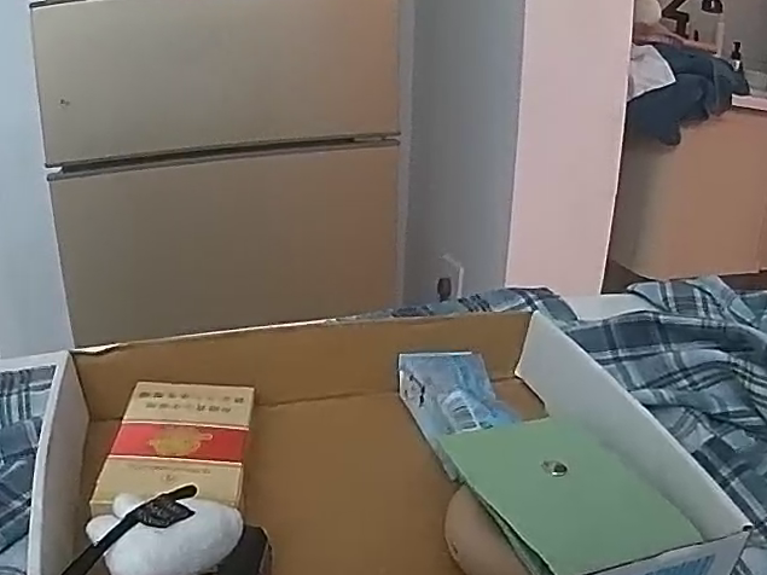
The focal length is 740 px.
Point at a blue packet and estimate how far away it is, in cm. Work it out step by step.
Position in the image: (453, 394)
Edge pixels: (416, 423), (489, 379)
Size in the image = √((489 − 416)² + (423 − 379)²) = 85 px
Real size ≈ 4.0 cm
Depth = focal length × real size / size in the image = 740 × 4.0 / 85 = 34.8 cm
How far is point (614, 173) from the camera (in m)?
1.286
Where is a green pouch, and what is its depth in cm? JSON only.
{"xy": [562, 509], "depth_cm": 25.4}
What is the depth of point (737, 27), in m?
1.612
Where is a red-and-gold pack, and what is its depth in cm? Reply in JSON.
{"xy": [181, 448], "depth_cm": 29.5}
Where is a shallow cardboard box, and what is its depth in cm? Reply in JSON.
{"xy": [602, 407], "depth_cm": 32.0}
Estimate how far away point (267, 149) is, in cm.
102.9
